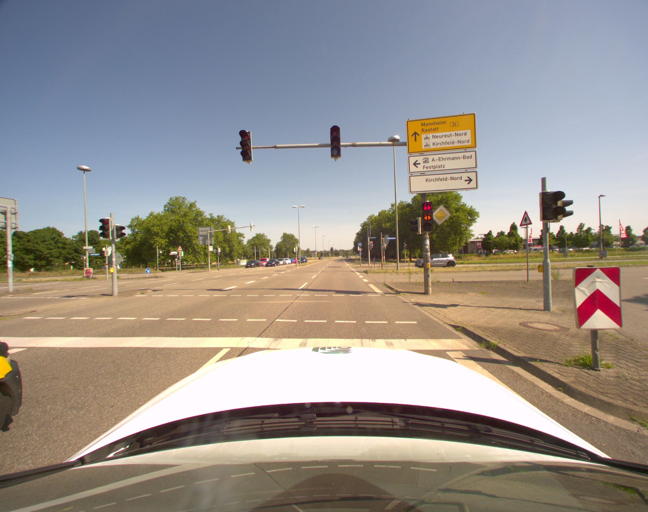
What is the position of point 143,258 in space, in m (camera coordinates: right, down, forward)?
(-38.32, 0.87, 50.14)

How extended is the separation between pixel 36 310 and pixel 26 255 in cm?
7360

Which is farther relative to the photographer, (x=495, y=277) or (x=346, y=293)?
(x=495, y=277)

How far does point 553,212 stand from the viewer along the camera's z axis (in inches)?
249

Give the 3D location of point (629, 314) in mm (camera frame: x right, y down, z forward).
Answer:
(7442, 1462, 5994)

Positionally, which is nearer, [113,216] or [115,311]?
[115,311]

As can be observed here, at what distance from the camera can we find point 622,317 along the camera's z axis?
18.4ft

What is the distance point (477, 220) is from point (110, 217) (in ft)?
168

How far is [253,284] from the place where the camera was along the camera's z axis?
14089mm

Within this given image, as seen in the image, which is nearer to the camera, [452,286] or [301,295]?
[301,295]

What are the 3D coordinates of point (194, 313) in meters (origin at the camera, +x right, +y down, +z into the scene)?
(-3.75, 1.63, 6.76)

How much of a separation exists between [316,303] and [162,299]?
6.08 metres

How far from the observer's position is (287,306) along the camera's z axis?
747 centimetres

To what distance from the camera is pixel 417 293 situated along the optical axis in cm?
970

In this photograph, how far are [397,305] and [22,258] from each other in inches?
3254

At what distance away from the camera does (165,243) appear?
156 ft

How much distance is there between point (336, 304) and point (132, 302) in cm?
734

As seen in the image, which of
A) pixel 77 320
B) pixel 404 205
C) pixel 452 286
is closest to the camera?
pixel 77 320

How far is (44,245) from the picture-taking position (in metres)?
54.8

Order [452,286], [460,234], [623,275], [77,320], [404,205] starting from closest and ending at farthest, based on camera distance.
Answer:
1. [77,320]
2. [452,286]
3. [623,275]
4. [460,234]
5. [404,205]

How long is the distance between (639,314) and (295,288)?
1090 centimetres

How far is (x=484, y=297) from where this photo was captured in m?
8.51

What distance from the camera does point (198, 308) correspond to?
7.48 m
